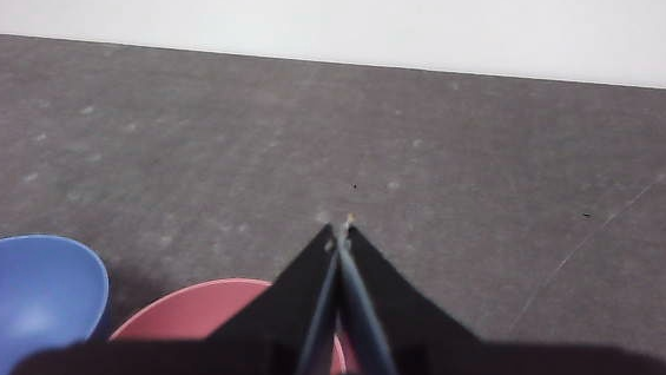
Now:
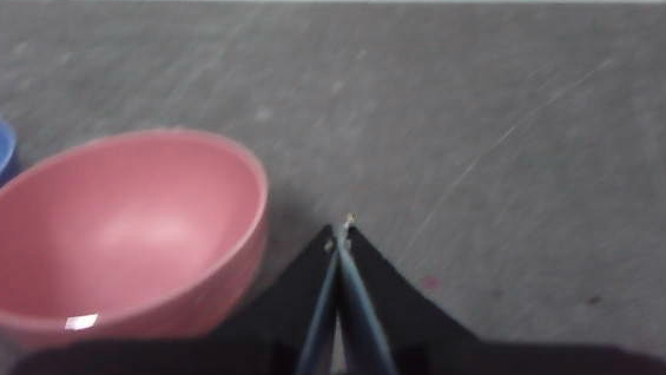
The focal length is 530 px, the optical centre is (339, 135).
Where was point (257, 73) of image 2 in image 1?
[315, 161]
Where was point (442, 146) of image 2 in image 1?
[499, 274]
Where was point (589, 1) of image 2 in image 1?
[645, 89]
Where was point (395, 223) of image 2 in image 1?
hidden
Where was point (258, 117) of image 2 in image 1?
[318, 219]
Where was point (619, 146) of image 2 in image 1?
out of view
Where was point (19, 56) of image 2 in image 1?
[88, 121]
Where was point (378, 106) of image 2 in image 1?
[435, 215]
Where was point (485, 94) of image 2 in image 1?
[540, 208]
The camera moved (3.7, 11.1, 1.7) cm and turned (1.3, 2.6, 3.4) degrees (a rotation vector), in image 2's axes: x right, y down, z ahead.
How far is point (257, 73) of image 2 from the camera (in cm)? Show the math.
Same point in image 1: (315, 161)
Lens distortion: small
Corrected for the turn = (315, 161) rotated by (-1.3, -2.6, -3.4) degrees = (293, 175)
Parallax in y = 175 − 73 = 102 px
Pixels from centre = 175 − 135 = 40 px
Depth = (focal length × move down − pixels from centre × move ahead) / parallax = (530 × 11.1 − 40 × 1.7) / 102 = (5883 − 68) / 102 = 5815 / 102 = 57.0 cm
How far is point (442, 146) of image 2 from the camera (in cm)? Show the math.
Same point in image 1: (499, 274)
Lens distortion: small
Corrected for the turn = (499, 274) rotated by (-1.3, -2.6, -3.4) degrees = (482, 276)
Parallax in y = 276 − 146 = 130 px
Pixels from centre = 276 − 135 = 141 px
Depth = (focal length × move down − pixels from centre × move ahead) / parallax = (530 × 11.1 − 141 × 1.7) / 130 = (5883 − 239.7) / 130 = 5643.3 / 130 = 43.4 cm
